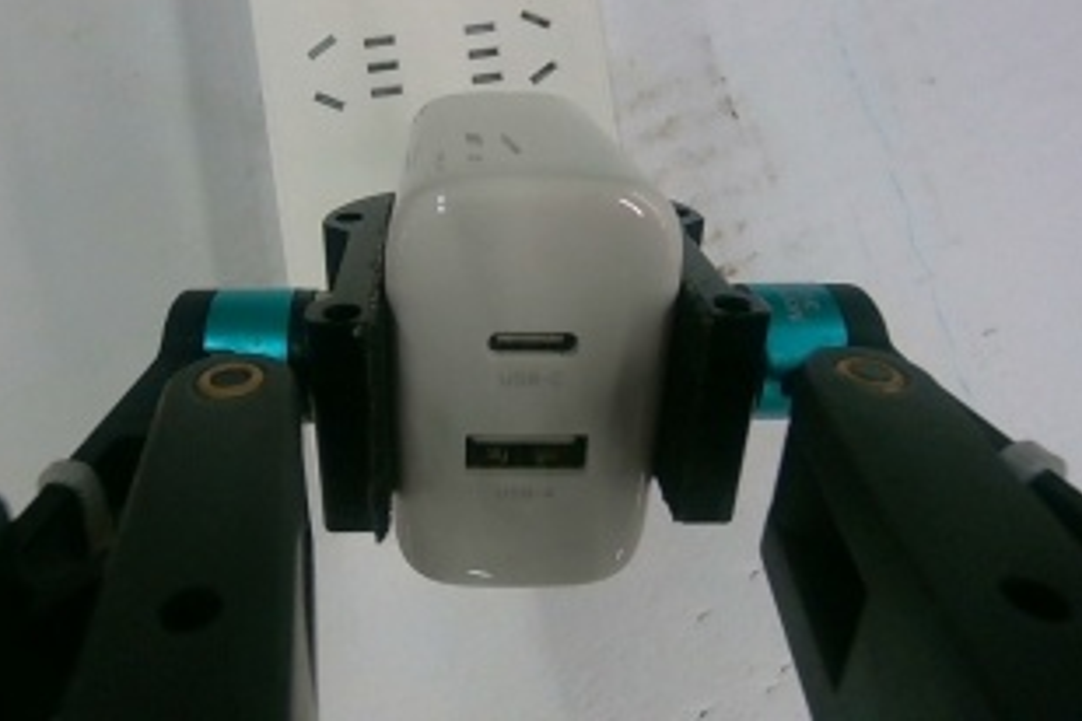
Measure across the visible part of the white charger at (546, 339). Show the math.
True span ≈ 3.2 cm
Edge pixels: (397, 339), (667, 339)
Apparent span = 667 - 397 = 270 px
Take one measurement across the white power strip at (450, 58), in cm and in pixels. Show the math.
True span ≈ 8.5 cm
Edge pixels: (265, 84), (602, 38)
Apparent span = √((602 - 265)² + (84 - 38)²) = 340 px
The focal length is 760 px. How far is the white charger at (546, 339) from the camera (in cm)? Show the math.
Depth = focal length × true span / apparent span = 760 × 3.2 / 270 = 9.0 cm
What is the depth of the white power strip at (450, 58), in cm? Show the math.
Depth = focal length × true span / apparent span = 760 × 8.5 / 340 = 19.0 cm
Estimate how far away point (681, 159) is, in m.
0.221
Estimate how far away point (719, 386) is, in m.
0.086
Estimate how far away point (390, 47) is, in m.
0.189
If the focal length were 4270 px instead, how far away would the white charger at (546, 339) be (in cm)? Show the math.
Depth = focal length × true span / apparent span = 4270 × 3.2 / 270 = 50.6 cm
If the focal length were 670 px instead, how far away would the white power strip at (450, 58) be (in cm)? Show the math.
Depth = focal length × true span / apparent span = 670 × 8.5 / 340 = 16.8 cm
